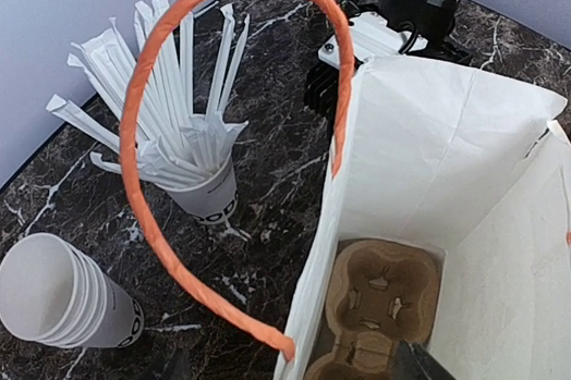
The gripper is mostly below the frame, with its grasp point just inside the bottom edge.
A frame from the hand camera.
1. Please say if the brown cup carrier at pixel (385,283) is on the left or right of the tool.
right
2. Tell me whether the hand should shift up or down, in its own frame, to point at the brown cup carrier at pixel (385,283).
down
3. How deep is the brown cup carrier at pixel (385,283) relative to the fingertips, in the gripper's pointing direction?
approximately 20.8 centimetres
